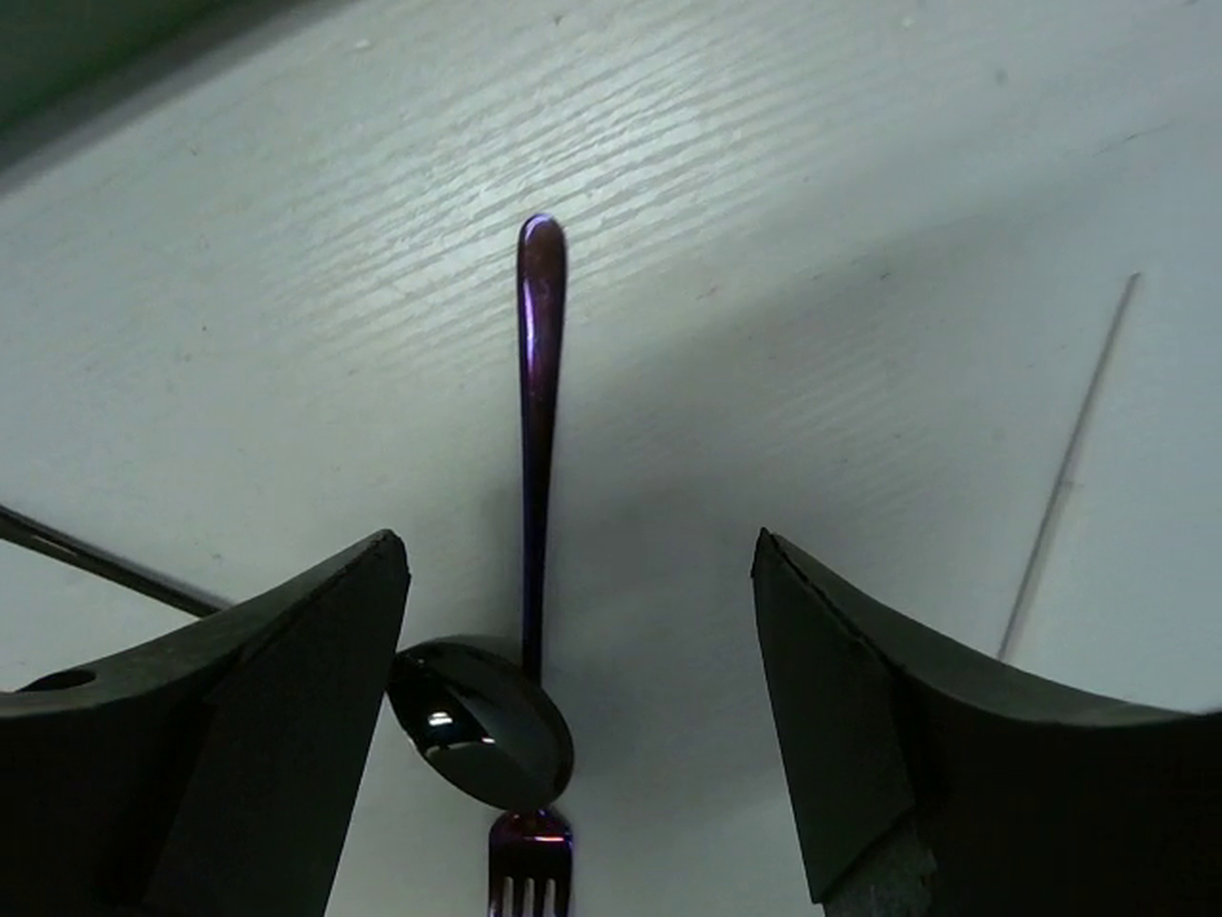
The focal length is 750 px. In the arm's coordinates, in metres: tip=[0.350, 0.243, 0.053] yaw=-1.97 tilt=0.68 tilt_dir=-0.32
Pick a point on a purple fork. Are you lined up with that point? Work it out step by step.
Purple fork: pixel (527, 841)
Where the gripper would land, going straight down: (596, 503)
Error right in the image ≈ -0.020 m
Error up in the image ≈ -0.100 m
Image right, in the arm's axes = (cos(yaw), sin(yaw)) = (cos(-1.97), sin(-1.97)) = (-0.389, -0.921)
Image up, in the arm's axes = (-sin(yaw), cos(yaw)) = (0.921, -0.389)
Move = error right × image right + error up × image up = -0.020 × (-0.389, -0.921) + (-0.100) × (0.921, -0.389) = (-0.084, 0.057) m
Target = tip + move = (0.350, 0.243) + (-0.084, 0.057) = (0.266, 0.300) m
Length of the move = √((-0.084)² + 0.057²) = 0.102 m
Lined up (within 0.02 m)? 0.102 ≥ 0.02, so no
